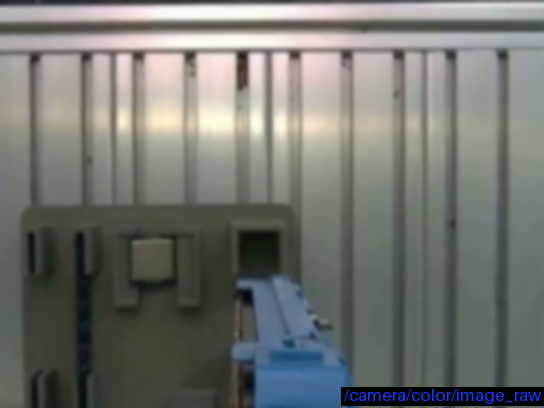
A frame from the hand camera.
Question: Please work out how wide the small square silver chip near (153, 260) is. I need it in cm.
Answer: 3.1 centimeters

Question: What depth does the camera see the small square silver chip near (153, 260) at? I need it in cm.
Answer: 44.8 centimeters

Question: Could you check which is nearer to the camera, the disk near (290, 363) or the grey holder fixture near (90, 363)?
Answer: The disk

